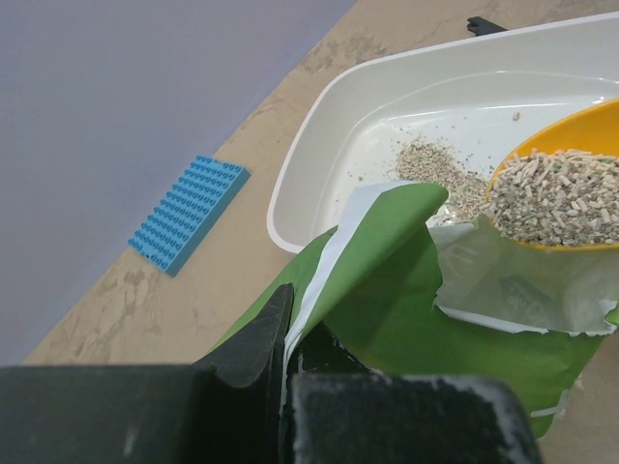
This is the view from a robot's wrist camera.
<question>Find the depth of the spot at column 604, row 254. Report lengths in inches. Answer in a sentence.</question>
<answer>The z-distance from the camera to the spot at column 604, row 254 is 5.5 inches.</answer>
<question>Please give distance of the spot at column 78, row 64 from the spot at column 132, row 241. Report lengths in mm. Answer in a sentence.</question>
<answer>The 3D distance between the spot at column 78, row 64 and the spot at column 132, row 241 comes to 260 millimetres.</answer>
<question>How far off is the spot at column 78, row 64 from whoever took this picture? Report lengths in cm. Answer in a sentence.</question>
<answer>The spot at column 78, row 64 is at a depth of 51.3 centimetres.</answer>
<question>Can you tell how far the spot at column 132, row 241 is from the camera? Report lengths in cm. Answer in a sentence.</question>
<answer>The range from the camera to the spot at column 132, row 241 is 59.1 centimetres.</answer>
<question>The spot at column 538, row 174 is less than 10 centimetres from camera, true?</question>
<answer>no</answer>
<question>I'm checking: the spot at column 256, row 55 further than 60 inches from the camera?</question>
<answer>no</answer>
